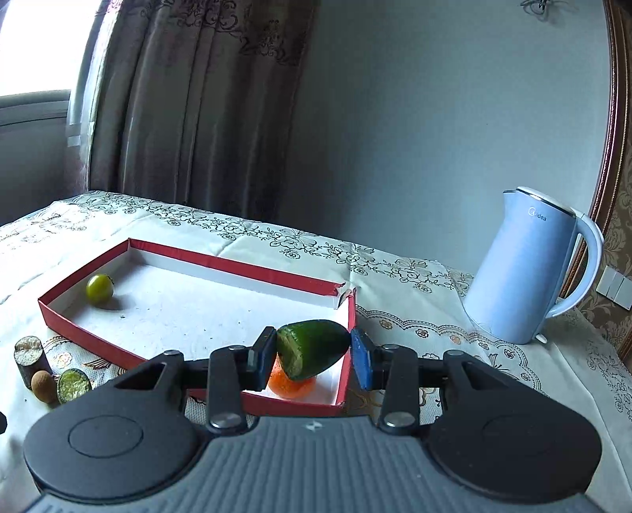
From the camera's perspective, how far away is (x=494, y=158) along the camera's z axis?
0.804m

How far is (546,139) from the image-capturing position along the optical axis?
2.213 ft

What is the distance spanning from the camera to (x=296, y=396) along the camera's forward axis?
22.7 cm

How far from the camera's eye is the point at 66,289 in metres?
0.244

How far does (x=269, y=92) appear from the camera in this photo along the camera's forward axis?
42.03 inches

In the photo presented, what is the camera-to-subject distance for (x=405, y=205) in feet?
3.371

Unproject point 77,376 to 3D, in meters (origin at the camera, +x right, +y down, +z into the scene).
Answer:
(-0.177, 0.086, 0.156)

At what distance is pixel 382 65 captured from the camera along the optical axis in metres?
0.938

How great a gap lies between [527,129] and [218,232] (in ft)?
3.205

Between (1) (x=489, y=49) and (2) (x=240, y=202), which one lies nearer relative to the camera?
(1) (x=489, y=49)

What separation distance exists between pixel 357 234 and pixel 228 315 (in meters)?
0.910

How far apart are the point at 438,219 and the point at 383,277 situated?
0.590m

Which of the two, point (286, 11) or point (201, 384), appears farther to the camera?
point (286, 11)

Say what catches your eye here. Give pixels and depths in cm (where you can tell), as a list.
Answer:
- red tray (340,395): 21.4 cm
- orange (290,386)

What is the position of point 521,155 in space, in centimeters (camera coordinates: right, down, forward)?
(68.0, -35.1, 74.3)

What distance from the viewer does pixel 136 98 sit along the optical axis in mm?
594

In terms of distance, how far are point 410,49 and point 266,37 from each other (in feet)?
1.849

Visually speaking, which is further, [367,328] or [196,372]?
[367,328]
